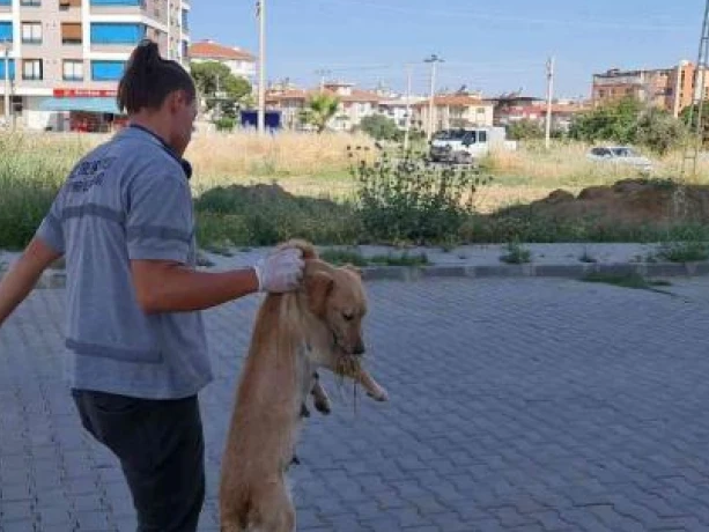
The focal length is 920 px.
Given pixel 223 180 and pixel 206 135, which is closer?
pixel 223 180

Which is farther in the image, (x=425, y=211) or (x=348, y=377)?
(x=425, y=211)

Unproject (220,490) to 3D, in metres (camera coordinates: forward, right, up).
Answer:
(2.94, -0.44, -0.73)

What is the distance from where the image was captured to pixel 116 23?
7272 centimetres

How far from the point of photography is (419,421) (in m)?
6.08

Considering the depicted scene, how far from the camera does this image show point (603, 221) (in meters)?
17.9

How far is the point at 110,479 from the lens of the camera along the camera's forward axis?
15.6 ft

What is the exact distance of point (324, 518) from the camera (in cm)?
443

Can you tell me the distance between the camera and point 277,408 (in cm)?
286

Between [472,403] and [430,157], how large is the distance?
9.23 metres

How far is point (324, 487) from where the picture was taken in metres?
4.85

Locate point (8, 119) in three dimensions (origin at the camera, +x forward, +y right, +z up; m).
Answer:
(63.41, -24.35, 10.31)

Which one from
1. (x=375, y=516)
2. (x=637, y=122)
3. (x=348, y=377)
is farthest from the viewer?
(x=637, y=122)

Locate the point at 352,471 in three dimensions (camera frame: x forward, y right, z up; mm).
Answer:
(5094, -15, -1144)

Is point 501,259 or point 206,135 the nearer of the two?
point 501,259

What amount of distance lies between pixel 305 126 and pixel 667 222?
54.7 m

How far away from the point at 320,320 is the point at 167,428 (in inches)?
21.5

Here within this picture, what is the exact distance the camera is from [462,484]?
4984mm

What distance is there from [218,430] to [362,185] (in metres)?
9.10

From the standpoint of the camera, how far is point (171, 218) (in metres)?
2.42

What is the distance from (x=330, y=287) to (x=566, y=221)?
14971 mm

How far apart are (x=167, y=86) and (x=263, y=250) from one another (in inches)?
403

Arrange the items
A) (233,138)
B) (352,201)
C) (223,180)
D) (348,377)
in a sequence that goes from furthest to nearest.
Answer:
(233,138), (223,180), (352,201), (348,377)
